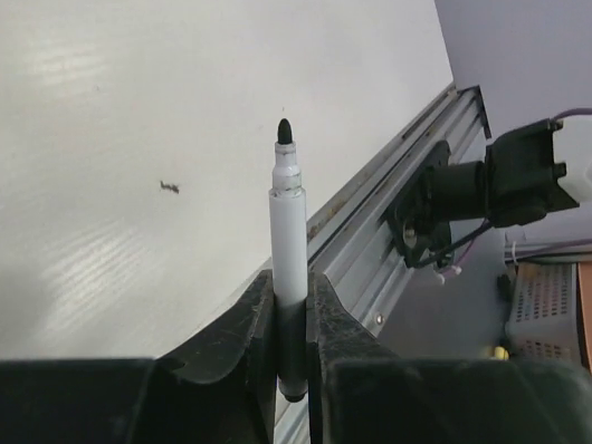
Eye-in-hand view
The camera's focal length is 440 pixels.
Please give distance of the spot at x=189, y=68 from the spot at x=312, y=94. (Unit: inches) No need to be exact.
5 inches.

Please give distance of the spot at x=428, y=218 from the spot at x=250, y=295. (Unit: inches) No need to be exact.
15 inches.

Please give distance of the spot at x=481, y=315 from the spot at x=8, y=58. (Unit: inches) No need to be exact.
25 inches.

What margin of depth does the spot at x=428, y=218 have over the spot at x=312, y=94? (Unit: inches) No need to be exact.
5 inches.

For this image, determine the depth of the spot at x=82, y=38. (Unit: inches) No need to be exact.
8 inches.

